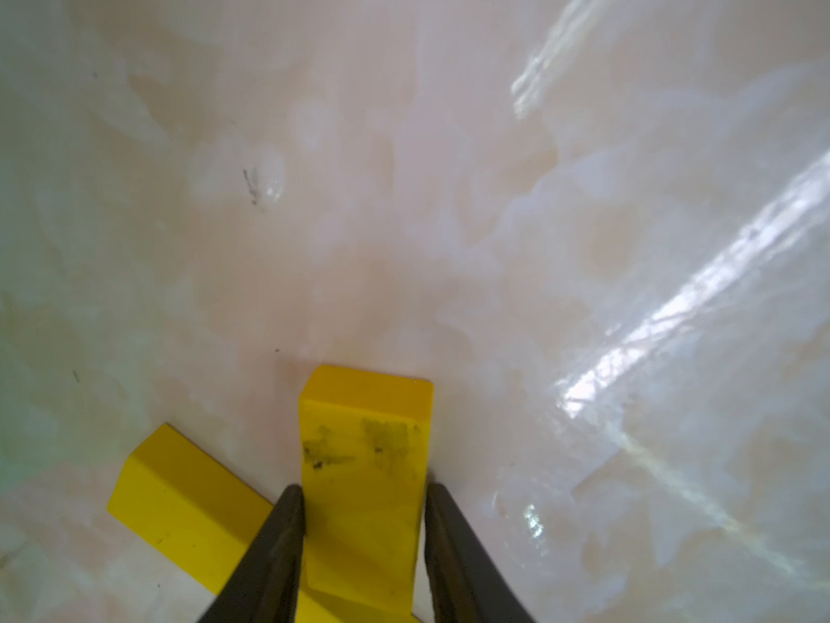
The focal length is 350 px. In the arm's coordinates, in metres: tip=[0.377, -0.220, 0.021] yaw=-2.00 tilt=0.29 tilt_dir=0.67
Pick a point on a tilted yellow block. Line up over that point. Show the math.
Tilted yellow block: pixel (366, 407)
Going straight down, the gripper lands at: (368, 500)
Error right in the picture ≈ 0.002 m
Error up in the picture ≈ 0.032 m
Picture right, in the arm's axes = (cos(yaw), sin(yaw)) = (cos(-2.00), sin(-2.00)) = (-0.416, -0.909)
Picture up, in the arm's axes = (-sin(yaw), cos(yaw)) = (0.909, -0.416)
Move = error right × picture right + error up × picture up = 0.002 × (-0.416, -0.909) + 0.032 × (0.909, -0.416) = (0.028, -0.015) m
Goal = tip + move = (0.377, -0.220) + (0.028, -0.015) = (0.405, -0.235) m
Length of the move = √(0.028² + (-0.015)²) = 0.032 m
Already lined up (within 0.02 m)? 0.032 ≥ 0.02, so no
